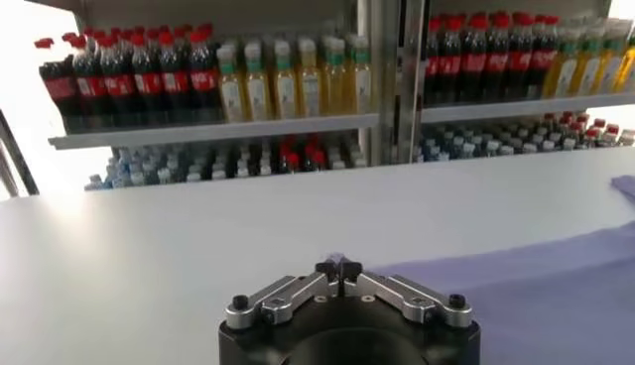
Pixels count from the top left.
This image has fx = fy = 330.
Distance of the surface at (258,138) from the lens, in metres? 1.159 metres
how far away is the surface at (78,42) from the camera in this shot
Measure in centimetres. 82.7 centimetres
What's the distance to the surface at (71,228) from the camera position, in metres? 0.327 metres
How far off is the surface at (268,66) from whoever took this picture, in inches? 35.2 inches
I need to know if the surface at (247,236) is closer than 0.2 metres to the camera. No
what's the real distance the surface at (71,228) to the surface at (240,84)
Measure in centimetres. 63.3 centimetres
